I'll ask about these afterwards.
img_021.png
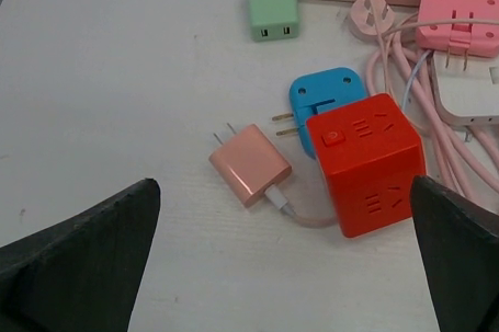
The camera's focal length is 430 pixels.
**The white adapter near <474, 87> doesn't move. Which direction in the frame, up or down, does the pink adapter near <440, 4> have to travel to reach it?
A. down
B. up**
A.

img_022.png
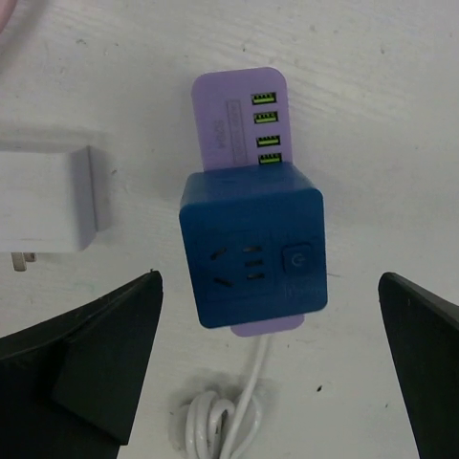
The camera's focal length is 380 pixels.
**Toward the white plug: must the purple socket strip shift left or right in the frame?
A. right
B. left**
B.

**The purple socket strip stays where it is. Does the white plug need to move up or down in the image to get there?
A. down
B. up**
B.

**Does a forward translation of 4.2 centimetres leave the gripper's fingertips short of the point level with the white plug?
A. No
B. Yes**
B.

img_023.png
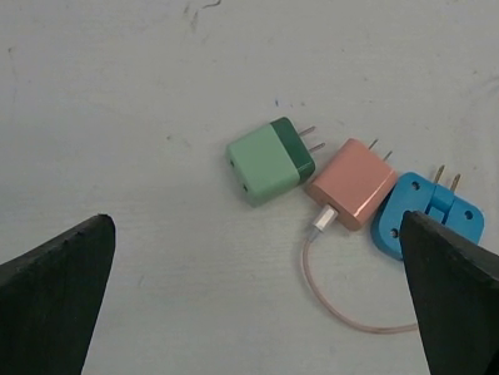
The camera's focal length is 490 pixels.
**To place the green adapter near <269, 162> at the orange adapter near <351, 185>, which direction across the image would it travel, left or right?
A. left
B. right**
B.

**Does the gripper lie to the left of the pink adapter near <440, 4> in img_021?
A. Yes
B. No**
A.

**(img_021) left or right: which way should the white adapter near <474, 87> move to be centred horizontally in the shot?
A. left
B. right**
A.

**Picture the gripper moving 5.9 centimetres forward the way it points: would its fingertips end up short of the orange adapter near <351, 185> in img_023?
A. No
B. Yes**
B.

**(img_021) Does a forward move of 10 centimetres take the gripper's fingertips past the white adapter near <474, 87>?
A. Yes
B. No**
B.

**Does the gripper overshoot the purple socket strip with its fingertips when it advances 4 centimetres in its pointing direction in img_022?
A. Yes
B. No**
B.

